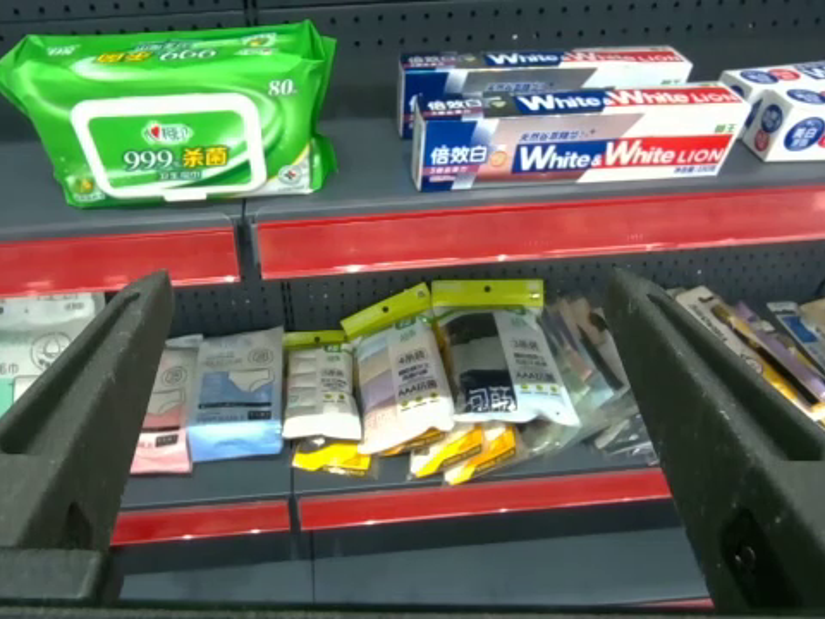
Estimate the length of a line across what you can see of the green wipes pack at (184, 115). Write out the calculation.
Physical size ≈ 18.2 cm
Endpoints: (34, 123), (319, 109)
Size in pixels = sqrt((319 - 34)^2 + (123 - 109)^2) = 285 px
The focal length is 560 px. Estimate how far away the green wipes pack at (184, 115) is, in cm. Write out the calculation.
Distance = focal length * physical size / size in pixels = 560 * 18.2 / 285 = 35.8 cm
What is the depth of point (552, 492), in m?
0.688
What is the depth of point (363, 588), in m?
0.913
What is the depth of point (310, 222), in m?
0.397
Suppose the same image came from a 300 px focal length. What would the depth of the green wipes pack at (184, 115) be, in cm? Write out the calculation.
Distance = focal length * physical size / size in pixels = 300 * 18.2 / 285 = 19.2 cm
